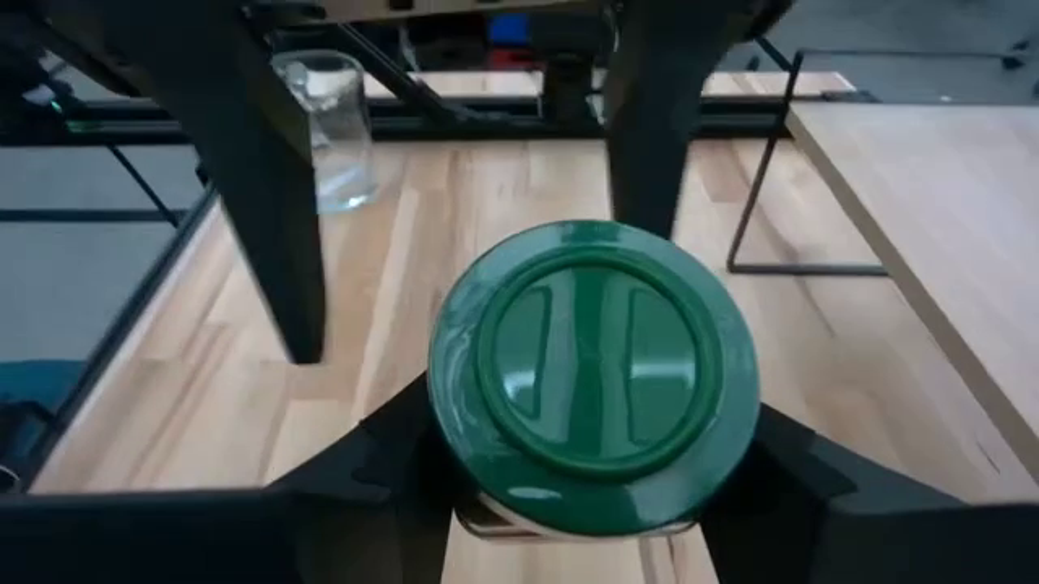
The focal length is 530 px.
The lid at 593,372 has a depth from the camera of 72 mm.
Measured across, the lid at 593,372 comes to 46 mm.
